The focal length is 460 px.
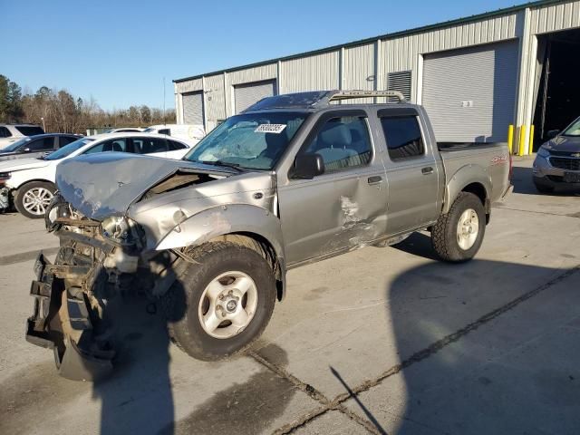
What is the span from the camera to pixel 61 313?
3.44m

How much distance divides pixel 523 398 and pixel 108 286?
2933 millimetres

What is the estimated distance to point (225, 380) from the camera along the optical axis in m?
3.25

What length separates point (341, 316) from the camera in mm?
4227

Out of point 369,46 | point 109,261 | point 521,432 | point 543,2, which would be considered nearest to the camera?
point 521,432

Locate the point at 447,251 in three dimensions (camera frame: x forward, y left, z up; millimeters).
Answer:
(5398, -1839, -397)

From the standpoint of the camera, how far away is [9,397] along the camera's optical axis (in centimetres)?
312

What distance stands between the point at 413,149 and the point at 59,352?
152 inches

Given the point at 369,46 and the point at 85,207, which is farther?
the point at 369,46

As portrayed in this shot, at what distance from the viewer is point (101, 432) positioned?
2.72m

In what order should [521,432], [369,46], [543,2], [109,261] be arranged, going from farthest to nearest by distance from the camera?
1. [369,46]
2. [543,2]
3. [109,261]
4. [521,432]

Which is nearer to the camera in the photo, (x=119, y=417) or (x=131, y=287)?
(x=119, y=417)

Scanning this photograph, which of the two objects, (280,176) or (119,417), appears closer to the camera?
(119,417)

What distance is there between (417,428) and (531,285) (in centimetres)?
285

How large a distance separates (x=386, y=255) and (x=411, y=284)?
1.11 m

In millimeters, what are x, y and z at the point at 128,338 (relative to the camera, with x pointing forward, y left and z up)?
(3887, 1362, -1019)

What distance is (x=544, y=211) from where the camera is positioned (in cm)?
876

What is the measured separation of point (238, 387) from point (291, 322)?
1077mm

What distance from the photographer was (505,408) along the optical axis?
284 centimetres

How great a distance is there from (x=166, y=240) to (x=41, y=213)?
7.70 metres

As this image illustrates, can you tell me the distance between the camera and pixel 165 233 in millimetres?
3156

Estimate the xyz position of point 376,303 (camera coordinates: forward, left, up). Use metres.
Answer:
(4.50, -0.84, -0.83)

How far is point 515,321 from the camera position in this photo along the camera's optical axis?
13.2 feet
